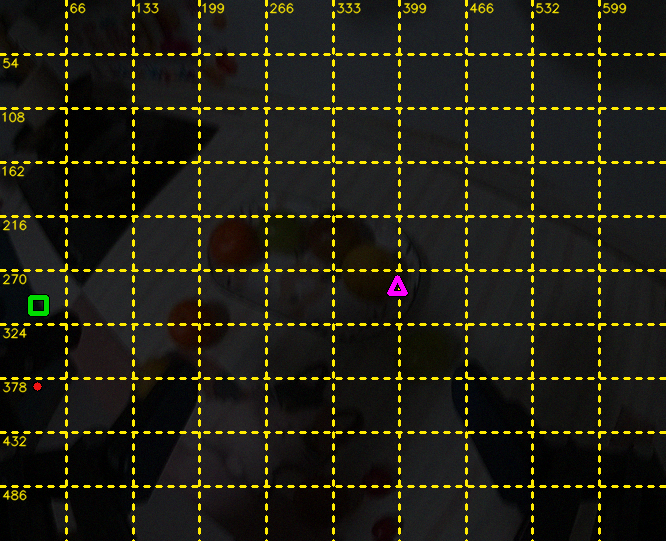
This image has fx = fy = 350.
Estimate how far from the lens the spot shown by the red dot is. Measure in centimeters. 107.6 cm
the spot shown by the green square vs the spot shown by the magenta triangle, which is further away the spot shown by the green square
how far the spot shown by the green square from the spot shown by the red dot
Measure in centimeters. 42.6 cm
